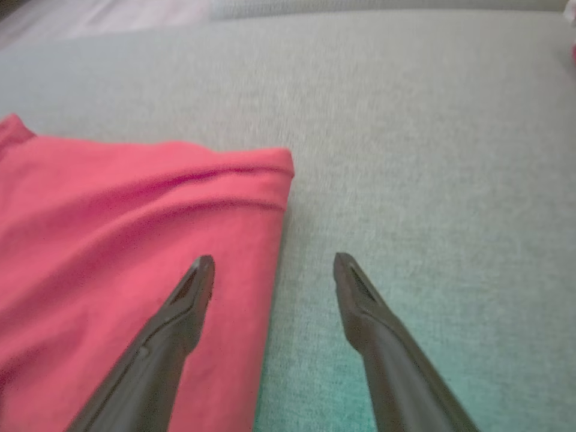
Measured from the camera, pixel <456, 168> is 16.7 centimetres away.
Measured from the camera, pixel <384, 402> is 6.4 centimetres away.
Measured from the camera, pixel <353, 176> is 16.8 centimetres away.
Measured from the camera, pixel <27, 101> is 25.4 centimetres away.
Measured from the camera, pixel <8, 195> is 15.0 centimetres away.
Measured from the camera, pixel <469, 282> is 13.3 centimetres away.
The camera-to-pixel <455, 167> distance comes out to 16.8 centimetres.
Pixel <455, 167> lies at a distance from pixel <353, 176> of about 5.5 centimetres.
